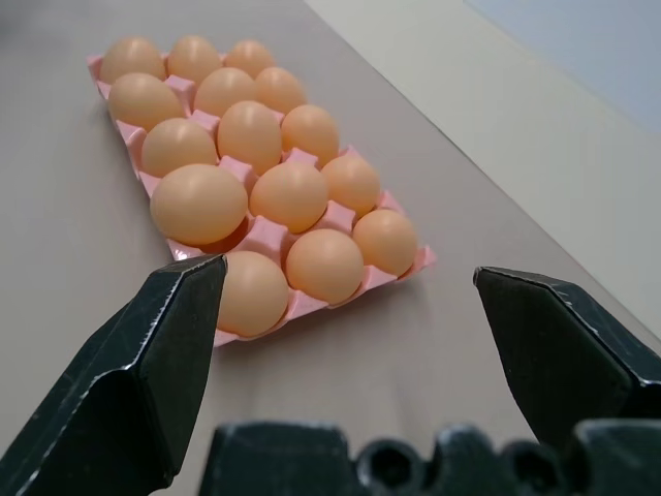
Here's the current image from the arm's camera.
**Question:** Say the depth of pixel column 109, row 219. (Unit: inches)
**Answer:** Roughly 9.1 in

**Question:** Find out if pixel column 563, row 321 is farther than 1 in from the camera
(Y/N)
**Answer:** Y

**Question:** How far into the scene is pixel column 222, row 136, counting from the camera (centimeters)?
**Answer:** Roughly 24.5 cm

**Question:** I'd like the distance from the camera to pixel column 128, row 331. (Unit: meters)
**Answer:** Roughly 0.061 m

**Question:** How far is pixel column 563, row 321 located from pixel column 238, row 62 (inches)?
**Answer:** Roughly 12.1 in

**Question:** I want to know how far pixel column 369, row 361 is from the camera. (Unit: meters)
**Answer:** Roughly 0.209 m

